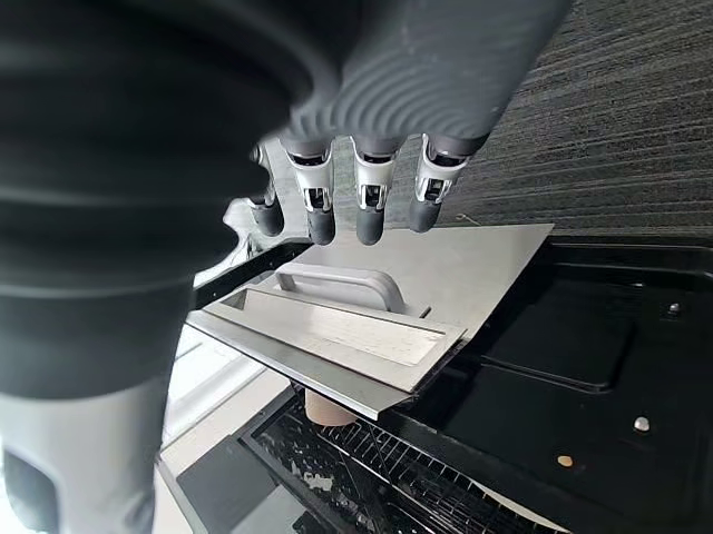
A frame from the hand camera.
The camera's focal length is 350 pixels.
Is pixel (372, 295) at a shallower depth than pixel (133, 214)? (yes/no)
=> No
Pixel (299, 129) or pixel (645, 152): which one is farther away from the camera? Reply in plain English.
=> Ranking pixel (299, 129) and pixel (645, 152) by depth, the farther comes out as pixel (645, 152).
Determine whether pixel (423, 40) is located at a distance greater than 11 cm from the camera. (yes/no)
=> No
How far does pixel (262, 186) lie from the point of view of this shot (centimetres)? Reply in plain English.
=> The distance from the camera to pixel (262, 186) comes out to 6.4 cm.
